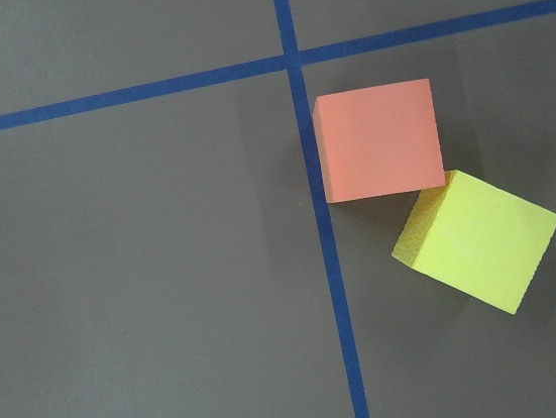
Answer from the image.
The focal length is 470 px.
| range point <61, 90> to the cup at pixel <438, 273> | Not in the image. |
